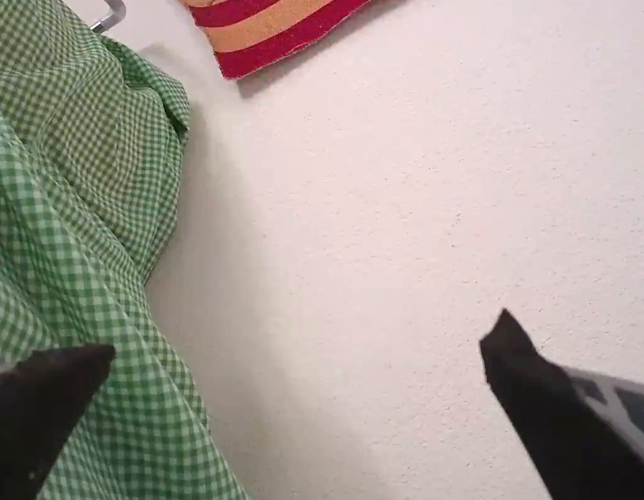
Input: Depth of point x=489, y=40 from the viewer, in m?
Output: 0.536 meters.
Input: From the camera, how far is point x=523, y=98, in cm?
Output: 49.9 centimeters.
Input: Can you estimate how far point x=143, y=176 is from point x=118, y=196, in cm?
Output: 3.9 centimeters.
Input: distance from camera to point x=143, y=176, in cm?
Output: 47.9 centimeters.
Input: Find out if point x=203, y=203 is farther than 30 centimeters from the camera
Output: Yes.
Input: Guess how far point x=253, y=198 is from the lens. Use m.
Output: 0.531 meters.
